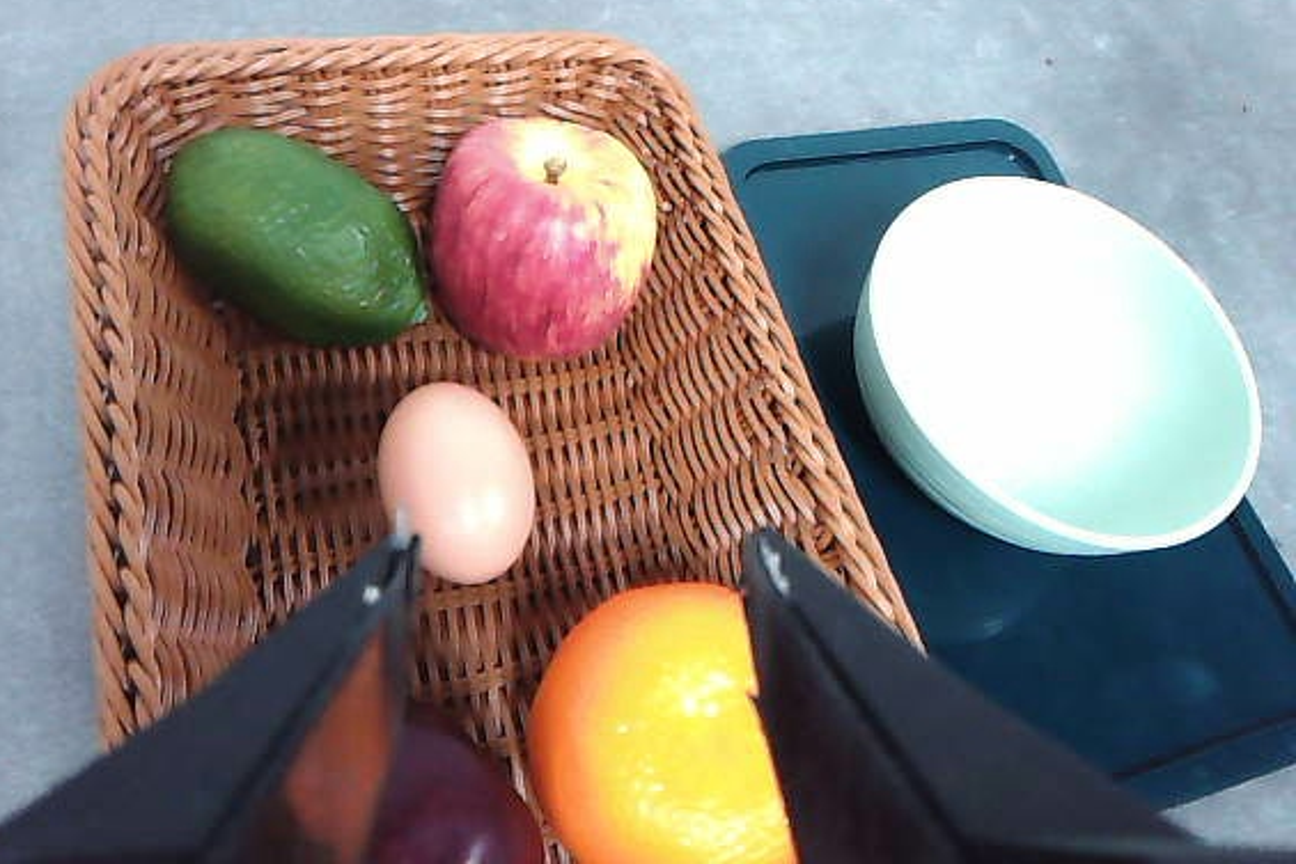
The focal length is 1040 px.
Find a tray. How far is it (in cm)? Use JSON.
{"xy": [1150, 658], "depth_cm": 36.0}
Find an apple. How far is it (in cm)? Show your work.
Location: (544, 221)
Edge pixels: (543, 120), (543, 356)
Apparent span = 356 - 120 = 236 px
Real span ≈ 7.4 cm
Distance = focal length × real span / apparent span = 1040 × 7.4 / 236 = 32.6 cm
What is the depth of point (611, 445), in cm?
34.6
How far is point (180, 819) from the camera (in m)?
0.07
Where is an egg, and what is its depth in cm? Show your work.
Location: (453, 452)
Edge pixels: (402, 401), (513, 559)
Apparent span = √((513 - 402)² + (559 - 401)²) = 193 px
Real span ≈ 5.5 cm
Distance = focal length × real span / apparent span = 1040 × 5.5 / 193 = 29.6 cm
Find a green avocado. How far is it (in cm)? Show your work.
Location: (278, 228)
Edge pixels: (174, 163), (424, 317)
Apparent span = √((424 - 174)² + (317 - 163)²) = 294 px
Real span ≈ 8.5 cm
Distance = focal length × real span / apparent span = 1040 × 8.5 / 294 = 30.1 cm
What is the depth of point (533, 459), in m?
0.34
